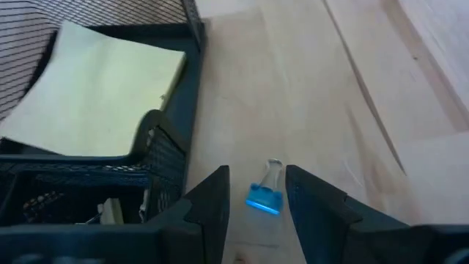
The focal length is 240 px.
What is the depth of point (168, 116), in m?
0.131
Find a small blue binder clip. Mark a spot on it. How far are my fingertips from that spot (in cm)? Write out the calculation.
Where the fingertips would meet: at (258, 175), depth ~ 11.0 cm
Small blue binder clip: at (264, 199), depth ~ 10.8 cm
Forward = object depth - fingertip depth = 10.8 - 11.0 = -0.2 cm
Right of the fingertips ~ 0.3 cm
Down from the fingertips ~ 1.1 cm
Total distance = sqrt(forward**2 + right**2 + down**2) = sqrt((-0.2)**2 + 0.3**2 + 1.1**2) = 1.2 cm
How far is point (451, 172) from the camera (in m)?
0.108
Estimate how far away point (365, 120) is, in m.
0.121
